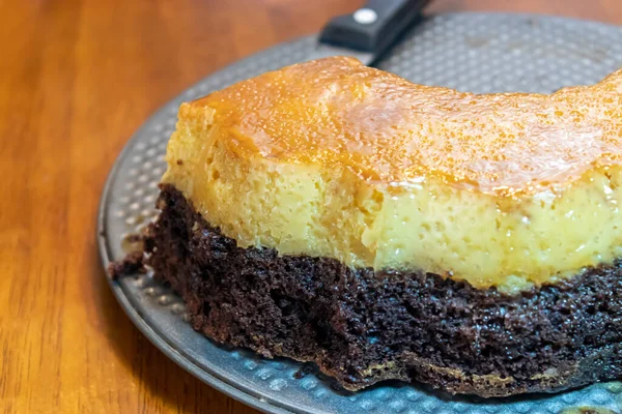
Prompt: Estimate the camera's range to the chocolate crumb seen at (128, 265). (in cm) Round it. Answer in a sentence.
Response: That's 47 cm.

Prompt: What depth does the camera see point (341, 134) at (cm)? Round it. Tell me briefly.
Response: Depth: 42 cm.

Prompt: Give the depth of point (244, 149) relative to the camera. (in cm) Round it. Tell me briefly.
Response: Roughly 42 cm from the viewpoint.

